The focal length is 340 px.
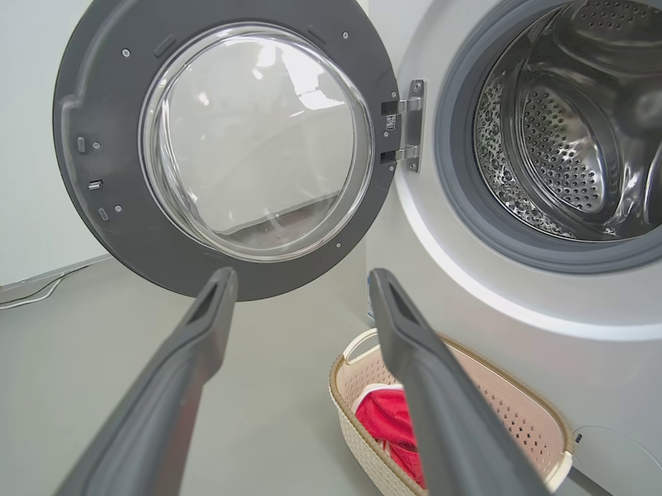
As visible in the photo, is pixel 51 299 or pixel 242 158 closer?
pixel 242 158

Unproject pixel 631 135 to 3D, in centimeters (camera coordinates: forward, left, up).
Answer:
(55.7, -45.0, 16.9)

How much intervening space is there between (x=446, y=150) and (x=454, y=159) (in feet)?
0.053

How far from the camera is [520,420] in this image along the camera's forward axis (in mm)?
470

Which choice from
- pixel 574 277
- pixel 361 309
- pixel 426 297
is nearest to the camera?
pixel 574 277

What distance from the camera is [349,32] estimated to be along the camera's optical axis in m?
0.418

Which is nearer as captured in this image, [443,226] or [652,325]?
[652,325]

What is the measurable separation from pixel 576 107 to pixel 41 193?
1.261 m

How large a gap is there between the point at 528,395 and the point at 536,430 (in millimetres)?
45

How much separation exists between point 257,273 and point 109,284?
84.9cm

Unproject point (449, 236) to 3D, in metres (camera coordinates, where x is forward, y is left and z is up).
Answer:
(0.543, -0.177, 0.016)

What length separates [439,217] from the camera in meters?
0.545

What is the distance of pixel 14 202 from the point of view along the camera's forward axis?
85.5 cm

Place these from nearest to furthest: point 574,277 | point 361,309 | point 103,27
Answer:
point 103,27, point 574,277, point 361,309

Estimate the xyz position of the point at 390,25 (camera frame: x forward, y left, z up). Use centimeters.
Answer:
(47.9, -7.7, 29.5)

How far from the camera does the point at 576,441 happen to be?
464 mm

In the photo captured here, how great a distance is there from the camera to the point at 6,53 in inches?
29.06

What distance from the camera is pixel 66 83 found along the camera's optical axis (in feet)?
1.015

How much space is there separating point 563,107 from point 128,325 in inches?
40.52

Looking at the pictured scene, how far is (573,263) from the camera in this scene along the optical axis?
1.388 ft

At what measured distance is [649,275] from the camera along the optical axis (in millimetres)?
371

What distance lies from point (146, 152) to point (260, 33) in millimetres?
175

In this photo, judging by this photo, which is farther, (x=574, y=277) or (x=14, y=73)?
(x=14, y=73)
